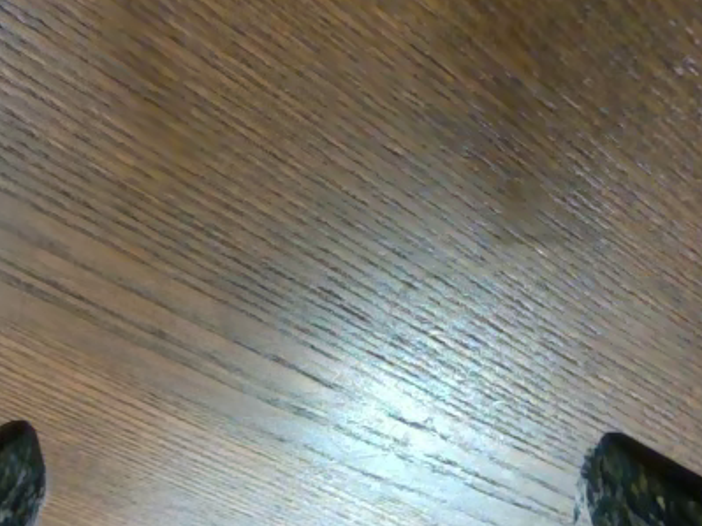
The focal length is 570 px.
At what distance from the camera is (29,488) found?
0.290 ft

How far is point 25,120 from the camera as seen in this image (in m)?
0.094

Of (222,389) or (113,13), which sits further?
(222,389)

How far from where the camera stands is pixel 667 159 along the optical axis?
0.102m

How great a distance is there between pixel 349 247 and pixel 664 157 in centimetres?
5.8

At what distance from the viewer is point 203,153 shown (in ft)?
0.323

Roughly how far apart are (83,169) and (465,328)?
8.0 centimetres

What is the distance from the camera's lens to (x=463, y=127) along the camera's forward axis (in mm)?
97

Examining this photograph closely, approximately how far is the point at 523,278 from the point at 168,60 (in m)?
0.077

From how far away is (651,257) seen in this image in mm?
113

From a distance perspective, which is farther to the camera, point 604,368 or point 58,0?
point 604,368

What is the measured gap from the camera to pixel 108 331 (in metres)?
0.119

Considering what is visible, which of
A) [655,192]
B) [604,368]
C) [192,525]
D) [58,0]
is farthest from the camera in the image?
[192,525]

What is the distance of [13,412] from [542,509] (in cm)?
13.6

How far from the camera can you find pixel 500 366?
0.127 m

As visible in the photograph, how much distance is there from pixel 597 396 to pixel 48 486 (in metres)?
0.138

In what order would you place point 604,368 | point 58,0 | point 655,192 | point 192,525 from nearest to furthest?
point 58,0 < point 655,192 < point 604,368 < point 192,525

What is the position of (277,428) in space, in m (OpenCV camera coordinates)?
(-0.018, 0.039, 0.136)

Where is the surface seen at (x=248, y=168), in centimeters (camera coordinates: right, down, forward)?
(-1.8, -1.7, 10.0)

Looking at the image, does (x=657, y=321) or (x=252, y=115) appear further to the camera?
(x=657, y=321)

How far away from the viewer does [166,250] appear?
0.109 meters

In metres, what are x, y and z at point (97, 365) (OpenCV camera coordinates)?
(-0.056, 0.022, 0.124)
